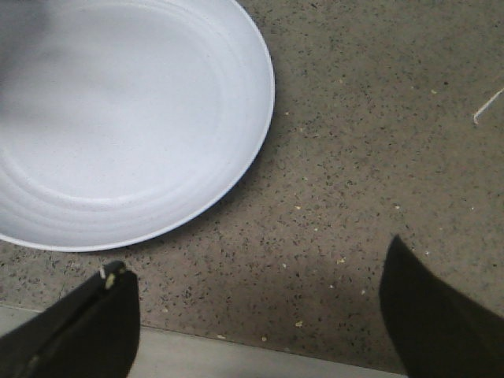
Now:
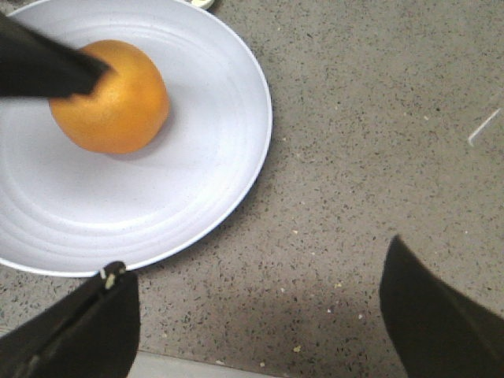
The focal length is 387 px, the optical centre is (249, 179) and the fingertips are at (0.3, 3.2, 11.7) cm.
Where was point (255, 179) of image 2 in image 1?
[255, 155]
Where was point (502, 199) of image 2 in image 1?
out of view
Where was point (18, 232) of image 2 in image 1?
[14, 207]
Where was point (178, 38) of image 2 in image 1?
[177, 7]
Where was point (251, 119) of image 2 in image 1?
[253, 92]
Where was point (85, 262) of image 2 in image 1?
[84, 237]
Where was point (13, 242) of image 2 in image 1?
[9, 217]
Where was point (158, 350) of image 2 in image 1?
[159, 325]
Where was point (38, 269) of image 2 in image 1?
[36, 244]
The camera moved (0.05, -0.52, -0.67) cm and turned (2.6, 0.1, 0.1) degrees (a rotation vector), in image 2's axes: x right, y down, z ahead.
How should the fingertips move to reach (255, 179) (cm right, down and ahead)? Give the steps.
In image 1: (255, 155)
Lens distortion: small
Without the rotation = (255, 155) rotated by (-2.6, -0.1, -0.1) degrees = (254, 173)
Disparity in y = 173 - 179 = -6 px, too small to triangulate
Depth by eye: about 28.1 cm
Right of the camera = (x - centre x) * depth / focal length = (255 - 249) * 28.1 / 387 = 0.4 cm
Down from the camera = (y - centre y) * depth / focal length = (179 - 179) * 28.1 / 387 = 0.0 cm
Offset = (right, down, depth) - fingertips = (0.4, 0.0, 28.1) - (0.3, 3.2, 11.7) = (0.1, -3.2, 16.4) cm
If I closed now, would that point be between the fingertips? no
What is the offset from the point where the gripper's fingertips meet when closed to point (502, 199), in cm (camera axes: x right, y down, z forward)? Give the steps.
In image 1: out of view, so can't triangulate
Depth by eye: about 28.9 cm
Right of the camera: about 18.7 cm
Down from the camera: about 1.5 cm
Offset = (right, down, depth) - fingertips = (18.7, 1.5, 28.9) - (0.3, 3.2, 11.7) = (18.4, -1.7, 17.2) cm
If I closed now, would that point be between the fingertips? no
